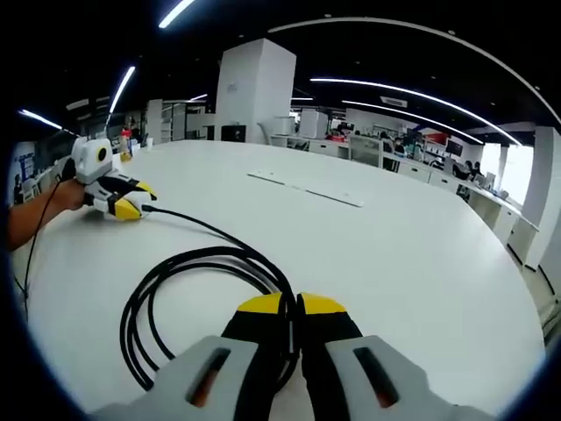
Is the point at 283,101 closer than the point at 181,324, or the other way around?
the point at 181,324

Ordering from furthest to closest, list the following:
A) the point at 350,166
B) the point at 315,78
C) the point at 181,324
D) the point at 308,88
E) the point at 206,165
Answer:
the point at 308,88
the point at 315,78
the point at 350,166
the point at 206,165
the point at 181,324

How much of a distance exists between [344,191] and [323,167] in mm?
256

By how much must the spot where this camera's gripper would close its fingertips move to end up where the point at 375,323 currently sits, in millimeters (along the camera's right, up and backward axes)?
(60, -36, 3)

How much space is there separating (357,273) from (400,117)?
255.05 inches

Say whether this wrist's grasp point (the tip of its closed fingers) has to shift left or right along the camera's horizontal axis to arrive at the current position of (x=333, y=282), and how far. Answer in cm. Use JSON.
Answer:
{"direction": "right", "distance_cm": 3.0}

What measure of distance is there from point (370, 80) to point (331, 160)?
14.690 ft

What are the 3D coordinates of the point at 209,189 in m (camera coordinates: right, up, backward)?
(-0.172, 0.054, -0.362)

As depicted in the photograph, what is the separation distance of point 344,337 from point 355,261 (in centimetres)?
14.8

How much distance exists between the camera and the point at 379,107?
470.1cm

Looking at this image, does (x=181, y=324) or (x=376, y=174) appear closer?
(x=181, y=324)

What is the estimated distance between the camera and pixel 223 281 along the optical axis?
0.154 m

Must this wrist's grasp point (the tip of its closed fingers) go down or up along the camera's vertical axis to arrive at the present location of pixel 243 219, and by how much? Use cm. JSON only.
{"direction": "up", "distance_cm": 4.8}

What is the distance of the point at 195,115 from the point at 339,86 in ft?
16.035

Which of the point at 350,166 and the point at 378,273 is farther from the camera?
the point at 350,166

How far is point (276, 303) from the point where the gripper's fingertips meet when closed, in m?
0.034

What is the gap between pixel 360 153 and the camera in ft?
6.094

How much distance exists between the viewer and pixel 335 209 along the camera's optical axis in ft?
1.080

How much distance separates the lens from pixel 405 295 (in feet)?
0.497

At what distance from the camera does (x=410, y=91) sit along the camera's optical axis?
3.094 m

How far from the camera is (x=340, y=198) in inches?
14.80

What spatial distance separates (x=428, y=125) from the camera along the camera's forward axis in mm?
4351

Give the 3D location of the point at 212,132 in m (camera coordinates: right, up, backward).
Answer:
(-1.669, 1.760, -3.418)

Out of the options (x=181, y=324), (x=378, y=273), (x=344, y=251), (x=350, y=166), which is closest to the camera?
(x=181, y=324)

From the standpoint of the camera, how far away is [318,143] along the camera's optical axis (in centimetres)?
229.2

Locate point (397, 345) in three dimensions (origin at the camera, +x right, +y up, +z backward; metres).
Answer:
(0.085, -0.105, -0.102)

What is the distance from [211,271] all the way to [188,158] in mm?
678
